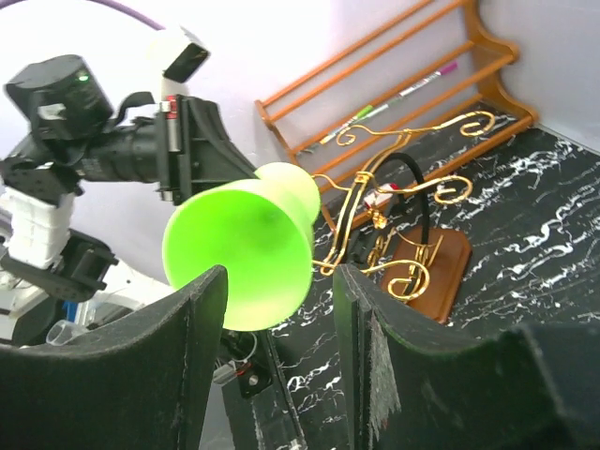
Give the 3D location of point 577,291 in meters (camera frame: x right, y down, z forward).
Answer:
(0.408, 0.092, 0.537)

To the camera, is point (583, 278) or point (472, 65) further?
point (472, 65)

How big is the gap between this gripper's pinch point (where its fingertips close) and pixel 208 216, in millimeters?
83

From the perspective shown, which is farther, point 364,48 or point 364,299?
point 364,48

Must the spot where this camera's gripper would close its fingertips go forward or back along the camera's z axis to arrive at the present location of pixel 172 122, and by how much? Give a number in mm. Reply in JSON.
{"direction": "forward", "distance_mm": 182}

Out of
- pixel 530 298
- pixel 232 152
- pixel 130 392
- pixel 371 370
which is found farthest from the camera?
pixel 530 298

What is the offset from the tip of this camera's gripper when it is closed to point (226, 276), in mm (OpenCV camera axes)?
(-23, 3, 5)

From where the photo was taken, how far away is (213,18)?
67.4 cm

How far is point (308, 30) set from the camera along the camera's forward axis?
731 mm

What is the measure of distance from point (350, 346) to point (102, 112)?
32.2 centimetres

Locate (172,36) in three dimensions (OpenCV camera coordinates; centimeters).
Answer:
(-11.3, -16.8, 32.0)

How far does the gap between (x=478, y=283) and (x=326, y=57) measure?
535mm

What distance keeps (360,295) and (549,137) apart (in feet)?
2.653

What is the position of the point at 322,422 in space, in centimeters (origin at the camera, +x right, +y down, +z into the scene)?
(3.7, 31.9, 60.3)

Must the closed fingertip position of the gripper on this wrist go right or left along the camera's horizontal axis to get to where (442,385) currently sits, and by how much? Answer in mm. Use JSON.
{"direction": "right", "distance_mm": 29}

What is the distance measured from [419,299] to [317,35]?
55.0cm

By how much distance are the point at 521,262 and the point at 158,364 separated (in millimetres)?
659

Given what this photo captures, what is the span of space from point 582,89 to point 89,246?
86.2 cm

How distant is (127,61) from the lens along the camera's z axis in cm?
67.7

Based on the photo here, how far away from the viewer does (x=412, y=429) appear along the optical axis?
0.070m

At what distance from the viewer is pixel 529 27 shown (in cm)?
65.9

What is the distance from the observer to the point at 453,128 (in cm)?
87.5

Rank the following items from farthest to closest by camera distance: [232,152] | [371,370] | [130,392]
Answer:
[232,152]
[371,370]
[130,392]

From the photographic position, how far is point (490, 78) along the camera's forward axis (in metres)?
0.815

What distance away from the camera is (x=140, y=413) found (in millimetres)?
66

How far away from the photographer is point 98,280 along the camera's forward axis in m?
0.563

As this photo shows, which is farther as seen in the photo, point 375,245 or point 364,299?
point 375,245
